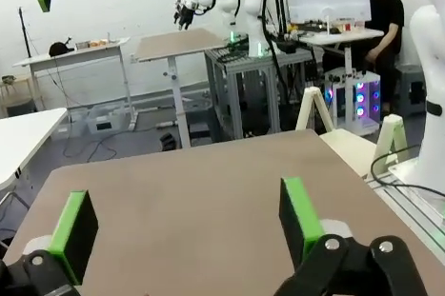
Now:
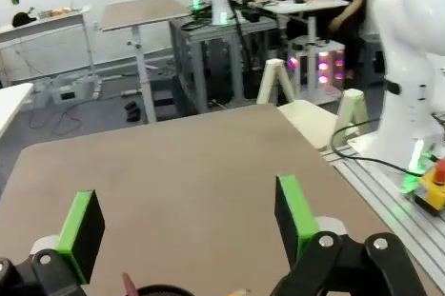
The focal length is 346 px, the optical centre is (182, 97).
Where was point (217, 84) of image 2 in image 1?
[254, 116]
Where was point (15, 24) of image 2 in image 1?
[52, 53]
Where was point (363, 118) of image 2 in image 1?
[403, 145]
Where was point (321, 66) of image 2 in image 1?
[358, 97]
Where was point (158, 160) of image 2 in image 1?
[191, 184]
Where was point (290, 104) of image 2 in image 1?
[329, 133]
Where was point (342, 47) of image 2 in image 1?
[378, 78]
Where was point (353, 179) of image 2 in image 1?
[395, 206]
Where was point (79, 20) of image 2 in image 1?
[116, 52]
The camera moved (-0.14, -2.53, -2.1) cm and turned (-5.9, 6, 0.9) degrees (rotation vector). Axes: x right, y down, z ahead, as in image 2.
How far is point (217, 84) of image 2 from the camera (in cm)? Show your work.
In image 1: (254, 116)
Lens distortion: small
With the camera's turn undone = (254, 116) rotated by (5.9, -6, -0.9) degrees = (217, 79)
Parallax in y = 79 - 84 = -5 px, too small to triangulate
Depth ≈ 267.8 cm
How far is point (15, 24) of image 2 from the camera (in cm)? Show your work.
In image 1: (52, 53)
Lens distortion: too large to triangulate
Depth ≈ 309.0 cm
